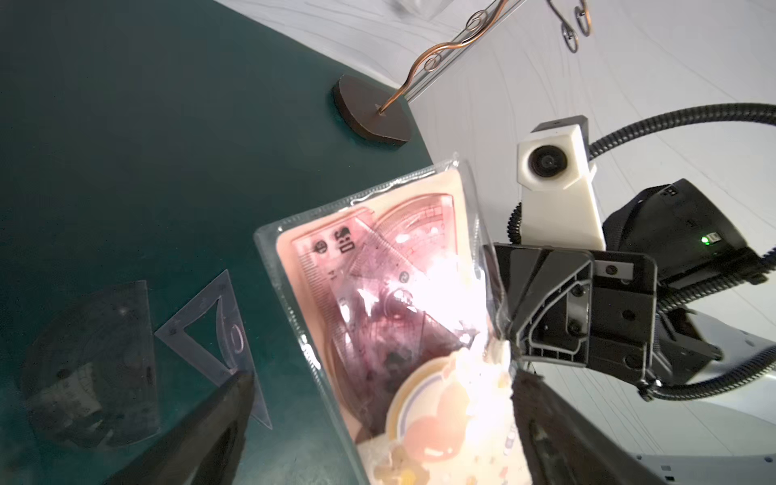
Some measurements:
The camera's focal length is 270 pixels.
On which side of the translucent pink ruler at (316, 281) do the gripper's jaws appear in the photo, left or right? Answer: right
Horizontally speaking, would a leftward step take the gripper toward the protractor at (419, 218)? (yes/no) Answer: no
